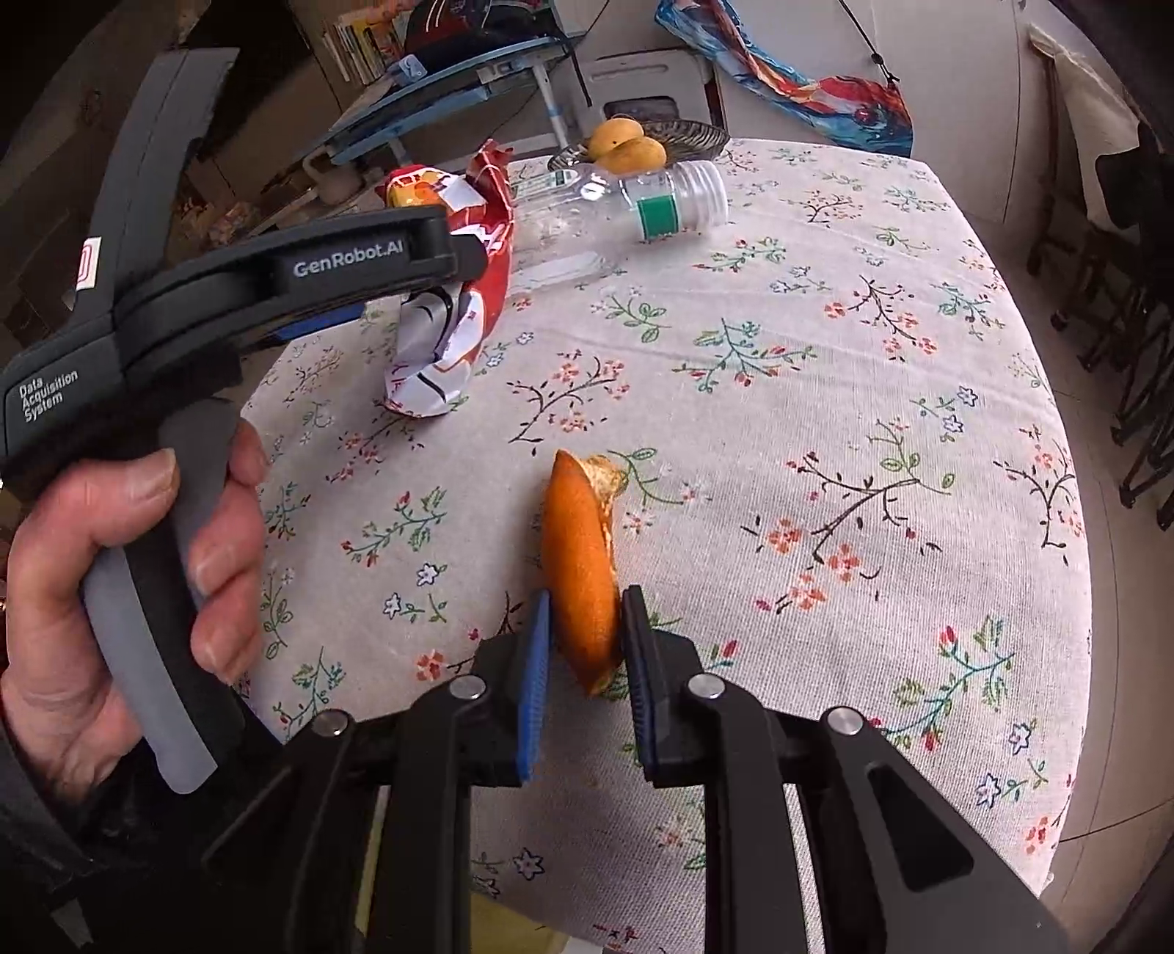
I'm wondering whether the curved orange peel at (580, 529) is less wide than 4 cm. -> Yes.
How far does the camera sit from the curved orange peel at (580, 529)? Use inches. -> 4.7
